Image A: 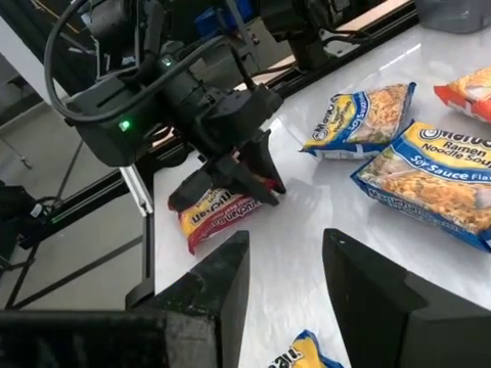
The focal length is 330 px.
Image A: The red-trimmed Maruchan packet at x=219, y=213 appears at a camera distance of thirty-nine centimetres.
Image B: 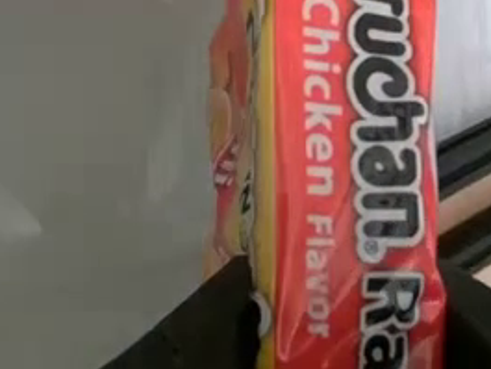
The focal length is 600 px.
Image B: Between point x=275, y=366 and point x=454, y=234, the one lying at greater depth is point x=454, y=234.
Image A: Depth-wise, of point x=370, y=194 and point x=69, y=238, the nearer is point x=370, y=194.
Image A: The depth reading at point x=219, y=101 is thirty-five centimetres.
